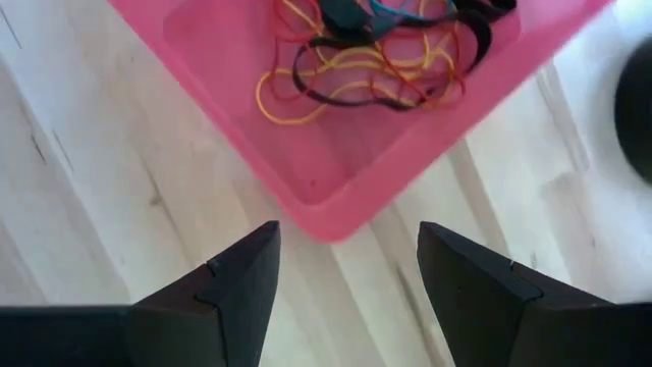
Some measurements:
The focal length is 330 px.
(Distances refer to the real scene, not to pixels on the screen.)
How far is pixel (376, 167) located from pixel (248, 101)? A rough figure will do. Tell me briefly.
About 4 inches.
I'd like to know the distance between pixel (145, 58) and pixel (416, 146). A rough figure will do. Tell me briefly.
That's roughly 8 inches.
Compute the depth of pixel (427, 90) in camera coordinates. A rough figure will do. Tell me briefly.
Depth: 10 inches.
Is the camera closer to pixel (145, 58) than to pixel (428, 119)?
Yes
